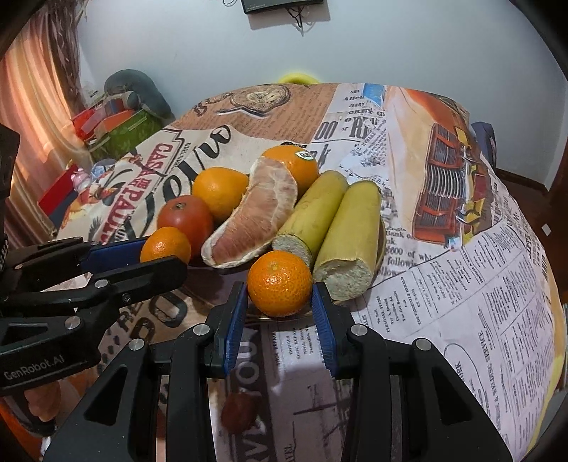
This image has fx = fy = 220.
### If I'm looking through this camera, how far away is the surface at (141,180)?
Roughly 11.9 in.

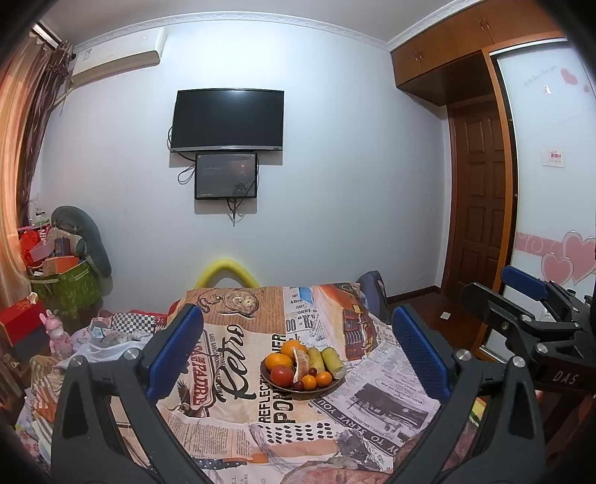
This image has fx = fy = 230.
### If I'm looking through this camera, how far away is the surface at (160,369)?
Roughly 2.5 in.

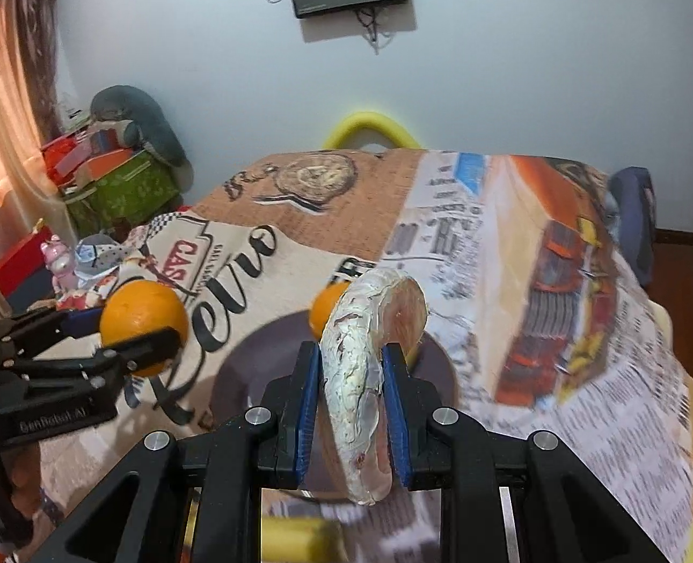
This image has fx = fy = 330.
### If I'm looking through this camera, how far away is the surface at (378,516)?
Roughly 7.0 in.

